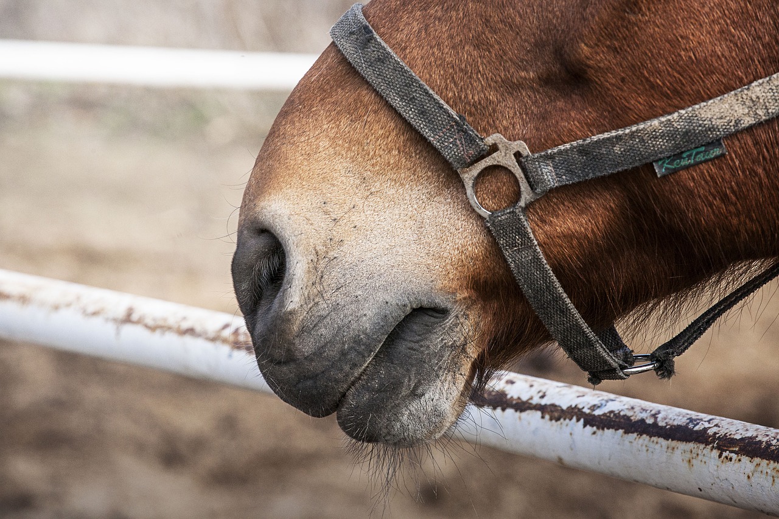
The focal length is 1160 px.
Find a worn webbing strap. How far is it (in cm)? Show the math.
Location: (555, 299)
Edge pixels: (492, 214), (614, 378)
Size in pixels = sqrt((614 - 492)**2 + (378 - 214)**2) = 204 px
Real size ~ 13.6 cm
Depth = focal length * real size / size in pixels = 1160 * 13.6 / 204 = 77.3 cm
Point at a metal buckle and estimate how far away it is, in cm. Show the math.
Location: (503, 161)
Edge pixels: (469, 201), (524, 143)
Size in pixels = sqrt((524 - 469)**2 + (201 - 143)**2) = 80 px
Real size ~ 5.1 cm
Depth = focal length * real size / size in pixels = 1160 * 5.1 / 80 = 74.0 cm
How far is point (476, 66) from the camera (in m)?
0.75
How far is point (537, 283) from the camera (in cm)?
76.6
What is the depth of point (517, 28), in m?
0.73
